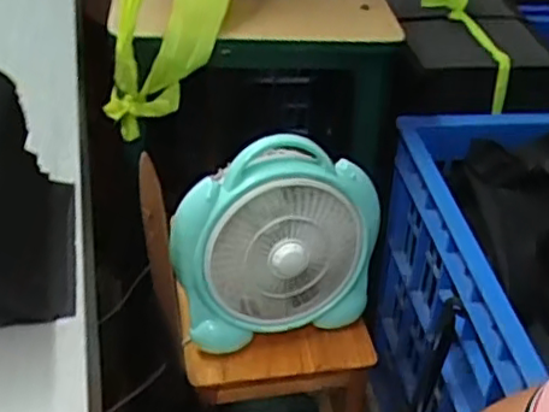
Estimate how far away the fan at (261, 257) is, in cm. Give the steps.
Opposite edges: (274, 134), (274, 332)
Actual size ~ 22.5 cm
Size in the image = 332 - 134 = 198 px
Focal length ~ 730 px
Depth = focal length * actual size / size in the image = 730 * 22.5 / 198 = 83.0 cm
